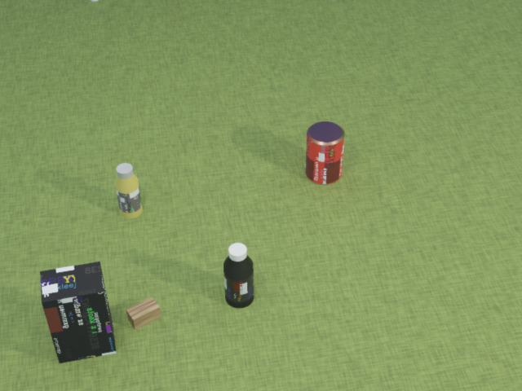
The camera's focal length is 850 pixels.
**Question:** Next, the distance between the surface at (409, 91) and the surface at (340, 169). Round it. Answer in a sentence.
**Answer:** distance from the surface at (409, 91) to the surface at (340, 169) is roughly 1 foot

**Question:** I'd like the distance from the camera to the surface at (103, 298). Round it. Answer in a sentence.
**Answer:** Along the camera's viewing axis, the surface at (103, 298) is 4 feet out.

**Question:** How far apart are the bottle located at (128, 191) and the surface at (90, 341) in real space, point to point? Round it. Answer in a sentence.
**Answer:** The direct distance between the bottle located at (128, 191) and the surface at (90, 341) works out to 1 foot.

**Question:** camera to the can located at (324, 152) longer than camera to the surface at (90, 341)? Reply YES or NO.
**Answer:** YES

